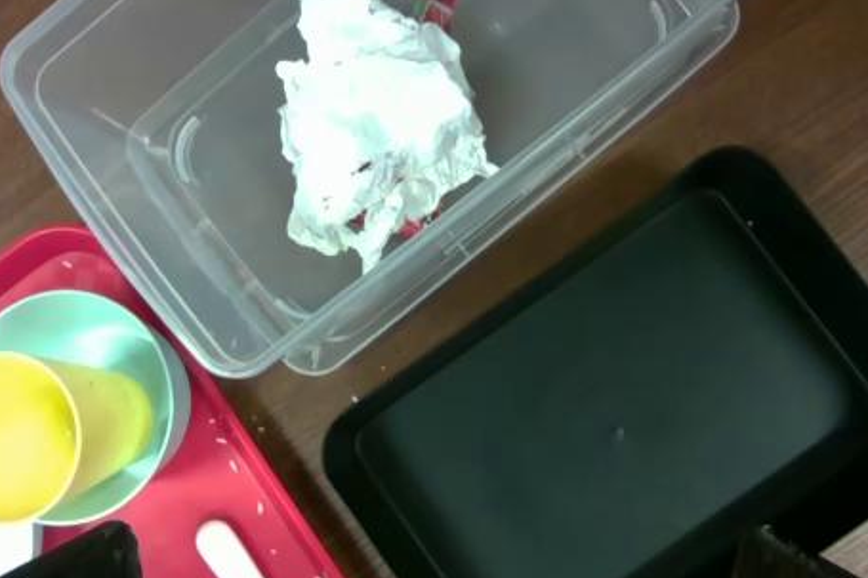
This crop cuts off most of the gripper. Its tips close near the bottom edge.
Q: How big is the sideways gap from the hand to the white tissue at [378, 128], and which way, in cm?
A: 3.0 centimeters left
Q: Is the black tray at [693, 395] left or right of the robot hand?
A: Right
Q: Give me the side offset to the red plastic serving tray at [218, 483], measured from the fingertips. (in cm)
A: 12.6 centimeters left
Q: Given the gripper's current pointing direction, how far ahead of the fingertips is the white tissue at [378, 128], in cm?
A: 25.4 centimeters
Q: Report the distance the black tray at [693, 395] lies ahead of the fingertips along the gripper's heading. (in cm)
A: 22.1 centimeters
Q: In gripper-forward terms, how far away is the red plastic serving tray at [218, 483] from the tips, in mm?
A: 211 millimeters
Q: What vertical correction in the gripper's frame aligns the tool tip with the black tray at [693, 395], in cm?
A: 10.4 centimeters down
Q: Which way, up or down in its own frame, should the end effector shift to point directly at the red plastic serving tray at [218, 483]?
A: Down
